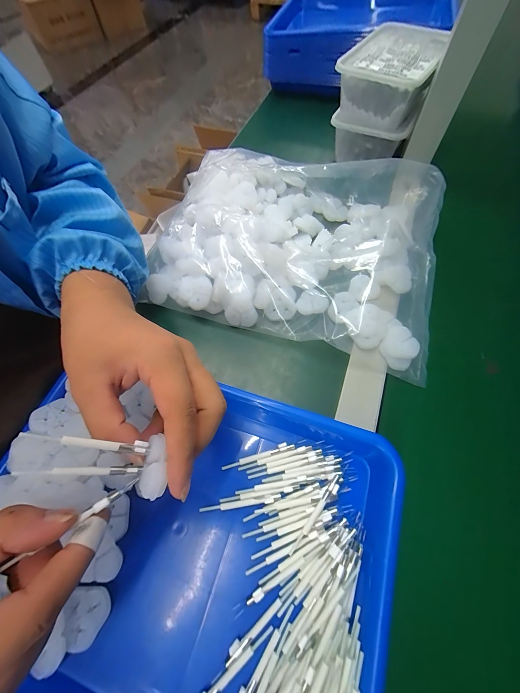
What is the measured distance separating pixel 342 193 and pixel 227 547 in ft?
1.427

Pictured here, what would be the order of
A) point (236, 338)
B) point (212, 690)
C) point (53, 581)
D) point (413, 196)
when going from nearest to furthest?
point (53, 581)
point (212, 690)
point (236, 338)
point (413, 196)

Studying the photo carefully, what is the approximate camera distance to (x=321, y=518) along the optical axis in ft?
0.727

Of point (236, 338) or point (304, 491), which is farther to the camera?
point (236, 338)

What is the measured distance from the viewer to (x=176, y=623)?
0.204 metres

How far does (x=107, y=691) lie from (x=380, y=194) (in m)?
0.544

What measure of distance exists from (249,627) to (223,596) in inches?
1.04

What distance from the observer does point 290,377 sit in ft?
0.997

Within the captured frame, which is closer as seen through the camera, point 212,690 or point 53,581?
point 53,581

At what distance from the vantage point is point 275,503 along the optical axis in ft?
0.753

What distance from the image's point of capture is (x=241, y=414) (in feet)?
0.889

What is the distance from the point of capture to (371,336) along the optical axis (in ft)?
0.960

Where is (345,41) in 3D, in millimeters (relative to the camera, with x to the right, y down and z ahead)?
(152, -540, 475)

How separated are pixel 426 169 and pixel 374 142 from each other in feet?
0.330

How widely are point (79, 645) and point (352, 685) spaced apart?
0.629 feet

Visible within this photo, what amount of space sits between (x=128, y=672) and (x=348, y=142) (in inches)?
25.71

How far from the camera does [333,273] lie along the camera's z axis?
0.350 meters

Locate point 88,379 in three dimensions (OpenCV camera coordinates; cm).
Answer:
(-11.3, 2.2, 17.6)

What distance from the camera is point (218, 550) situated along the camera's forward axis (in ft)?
0.729

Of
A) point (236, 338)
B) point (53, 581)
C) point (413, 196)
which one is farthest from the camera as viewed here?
point (413, 196)

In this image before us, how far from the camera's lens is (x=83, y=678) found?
193 mm

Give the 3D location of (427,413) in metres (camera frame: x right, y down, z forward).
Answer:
(0.505, 0.202, 0.809)

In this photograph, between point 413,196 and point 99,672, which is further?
point 413,196
